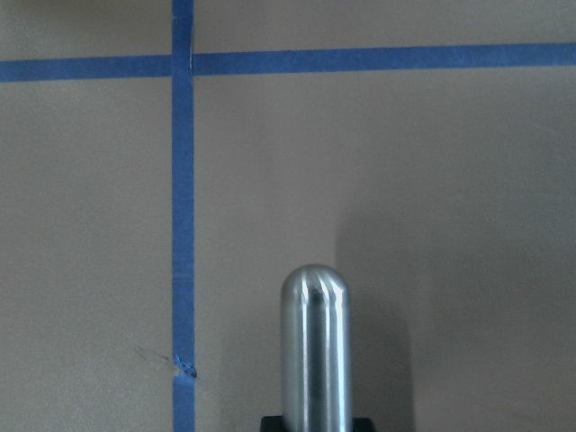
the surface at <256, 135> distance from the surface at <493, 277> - 11.9 cm.
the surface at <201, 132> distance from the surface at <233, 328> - 8.8 cm.
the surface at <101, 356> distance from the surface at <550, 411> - 19.7 cm.
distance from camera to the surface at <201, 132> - 18.8 cm.
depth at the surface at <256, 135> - 18.6 cm.
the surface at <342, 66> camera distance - 18.3 cm.
